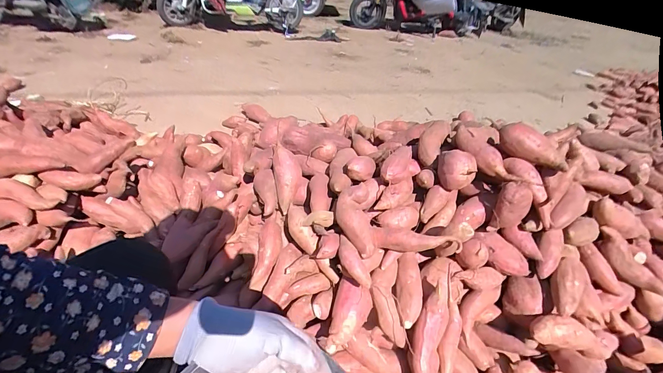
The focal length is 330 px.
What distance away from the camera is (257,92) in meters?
2.117

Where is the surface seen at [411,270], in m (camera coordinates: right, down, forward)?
(0.156, 0.163, 0.643)

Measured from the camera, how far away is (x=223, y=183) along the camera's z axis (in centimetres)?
88.2

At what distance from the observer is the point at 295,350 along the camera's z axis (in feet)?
1.043

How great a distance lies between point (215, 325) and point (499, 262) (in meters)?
0.569

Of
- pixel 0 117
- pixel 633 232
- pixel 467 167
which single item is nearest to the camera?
pixel 467 167

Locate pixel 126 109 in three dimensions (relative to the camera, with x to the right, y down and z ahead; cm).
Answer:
(-100.9, -37.7, 162.4)

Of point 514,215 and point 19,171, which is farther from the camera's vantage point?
point 19,171

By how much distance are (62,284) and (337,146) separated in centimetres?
72.9

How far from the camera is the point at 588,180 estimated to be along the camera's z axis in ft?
2.461

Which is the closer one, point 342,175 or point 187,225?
point 342,175

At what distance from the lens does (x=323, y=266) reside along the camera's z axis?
701 mm

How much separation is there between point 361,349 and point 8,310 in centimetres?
51.6

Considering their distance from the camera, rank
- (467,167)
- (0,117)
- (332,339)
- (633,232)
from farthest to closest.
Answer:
(0,117)
(633,232)
(467,167)
(332,339)

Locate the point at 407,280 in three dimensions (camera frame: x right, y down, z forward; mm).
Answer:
(146, 179, 633)

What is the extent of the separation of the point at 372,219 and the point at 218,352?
440mm

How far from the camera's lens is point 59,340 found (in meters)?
0.258

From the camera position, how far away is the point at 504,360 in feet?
2.179

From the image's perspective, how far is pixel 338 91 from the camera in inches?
84.35

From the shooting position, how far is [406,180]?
694 mm

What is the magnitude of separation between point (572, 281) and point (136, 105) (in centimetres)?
182.9

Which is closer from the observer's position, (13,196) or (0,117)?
(13,196)

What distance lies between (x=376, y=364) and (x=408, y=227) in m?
0.260
